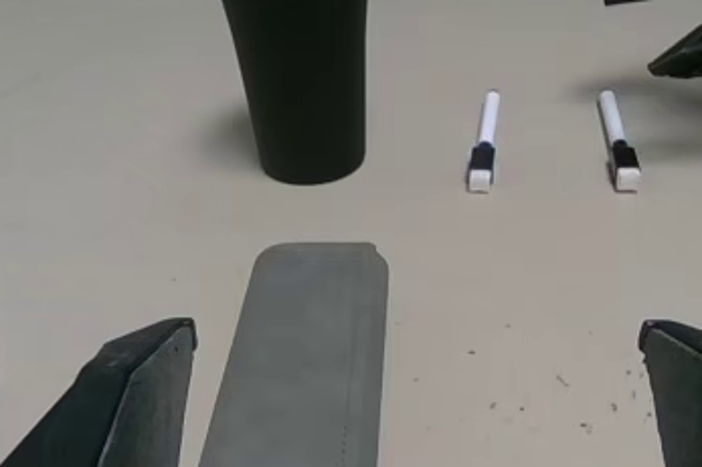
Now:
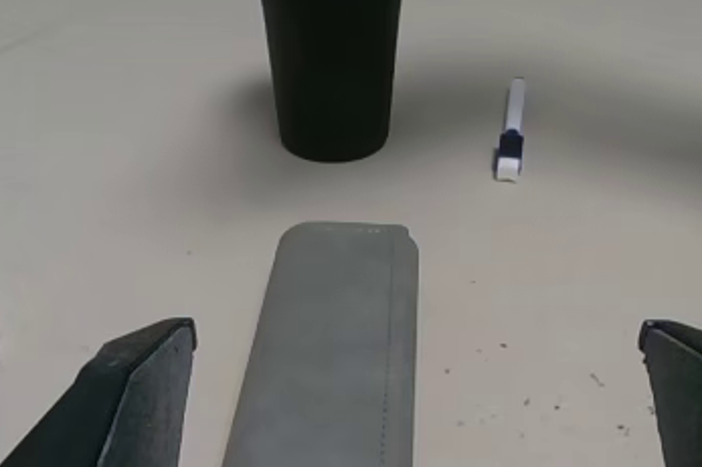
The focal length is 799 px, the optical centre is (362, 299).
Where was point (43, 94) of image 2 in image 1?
[37, 136]
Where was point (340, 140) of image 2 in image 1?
[316, 163]
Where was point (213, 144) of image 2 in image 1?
[197, 174]
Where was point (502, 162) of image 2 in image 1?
[474, 174]
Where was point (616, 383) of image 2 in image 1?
[579, 382]
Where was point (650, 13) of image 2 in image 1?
[625, 19]
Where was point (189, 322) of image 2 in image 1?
on the gripper
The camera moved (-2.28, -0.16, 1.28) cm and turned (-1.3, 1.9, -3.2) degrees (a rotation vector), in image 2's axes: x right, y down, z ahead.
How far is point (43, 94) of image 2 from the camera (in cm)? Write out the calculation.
Match in image 1: (37, 136)
Lens distortion: small
Corrected for the turn = (37, 136) rotated by (1.3, -1.9, 3.2) degrees = (14, 96)
Parallax in x = 14 - 43 = -29 px
Pixels from centre = 14 - 362 = -348 px
Depth = (focal length * move right - pixels from centre * move ahead) / parallax = (799 * (-2.28) - (-348) * 1.28) / (-29) = (-1821.72 - (-445.44)) / (-29) = -1376.28 / (-29) = 47.5 cm
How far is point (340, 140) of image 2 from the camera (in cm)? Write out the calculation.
Match in image 1: (316, 163)
Lens distortion: small
Corrected for the turn = (316, 163) rotated by (1.3, -1.9, 3.2) degrees = (297, 141)
Parallax in x = 297 - 340 = -43 px
Pixels from centre = 297 - 362 = -65 px
Depth = (focal length * move right - pixels from centre * move ahead) / parallax = (799 * (-2.28) - (-65) * 1.28) / (-43) = (-1821.72 - (-83.2)) / (-43) = -1738.52 / (-43) = 40.4 cm
